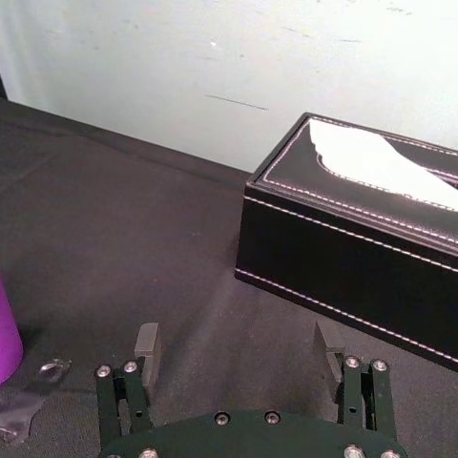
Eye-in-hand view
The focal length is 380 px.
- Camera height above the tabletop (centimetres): 24
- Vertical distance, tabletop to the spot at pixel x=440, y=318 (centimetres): 5
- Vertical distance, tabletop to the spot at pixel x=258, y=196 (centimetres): 9
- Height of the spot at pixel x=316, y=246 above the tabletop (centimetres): 6
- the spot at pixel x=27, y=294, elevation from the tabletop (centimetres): 0
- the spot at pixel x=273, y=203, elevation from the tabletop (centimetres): 9
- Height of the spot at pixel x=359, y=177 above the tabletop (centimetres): 10
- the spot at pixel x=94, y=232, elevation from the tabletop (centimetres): 0
